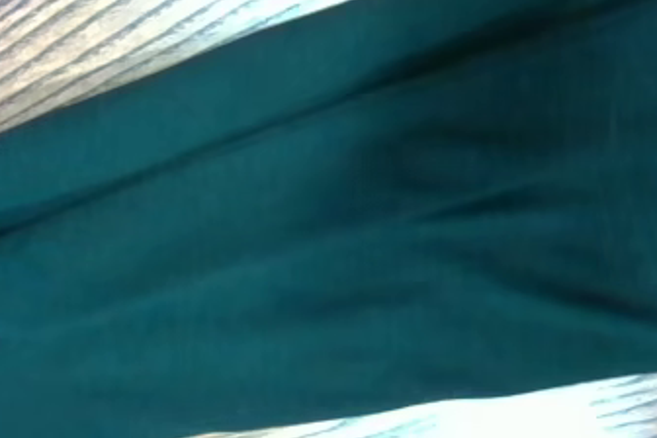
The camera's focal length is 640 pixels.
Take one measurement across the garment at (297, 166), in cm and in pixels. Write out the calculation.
Real size: about 19.3 cm
Endpoints: (272, 29), (343, 416)
Size in the image = sqrt((343 - 272)^2 + (416 - 29)^2) = 393 px
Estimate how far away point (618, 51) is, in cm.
23.8
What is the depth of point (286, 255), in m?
0.298
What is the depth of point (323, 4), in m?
0.252
